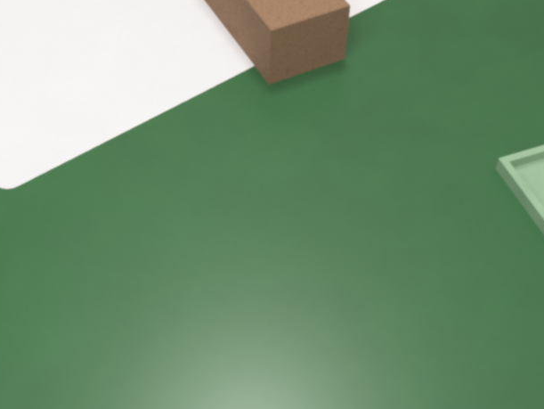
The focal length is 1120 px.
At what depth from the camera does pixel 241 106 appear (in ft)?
2.560

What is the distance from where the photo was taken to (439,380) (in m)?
0.637

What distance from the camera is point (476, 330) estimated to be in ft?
2.170

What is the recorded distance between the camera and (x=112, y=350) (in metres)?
0.644

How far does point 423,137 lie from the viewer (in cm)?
76.6

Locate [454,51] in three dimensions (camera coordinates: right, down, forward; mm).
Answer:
(136, -114, 827)

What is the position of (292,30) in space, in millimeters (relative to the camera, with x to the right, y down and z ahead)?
(14, -120, 768)

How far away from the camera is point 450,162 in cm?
75.1

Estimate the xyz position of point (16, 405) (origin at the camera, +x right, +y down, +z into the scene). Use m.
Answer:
(-0.140, 0.111, 0.618)

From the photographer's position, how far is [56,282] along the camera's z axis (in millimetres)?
674

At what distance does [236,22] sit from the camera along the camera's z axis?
81.0cm

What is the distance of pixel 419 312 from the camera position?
0.669m
